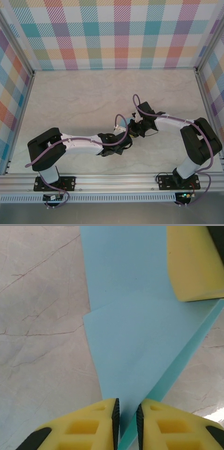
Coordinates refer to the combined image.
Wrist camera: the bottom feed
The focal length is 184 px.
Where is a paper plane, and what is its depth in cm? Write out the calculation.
Pixel: (138, 342)
Edge pixels: (87, 338), (206, 334)
Size in pixels = √((206 - 87)² + (338 - 334)²) = 119 px
True size ≈ 7.3 cm
Depth = focal length · true size / size in pixels = 184 · 7.3 / 119 = 11.3 cm
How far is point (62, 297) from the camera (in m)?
0.117
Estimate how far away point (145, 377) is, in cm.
10.7
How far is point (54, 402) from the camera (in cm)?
11.2
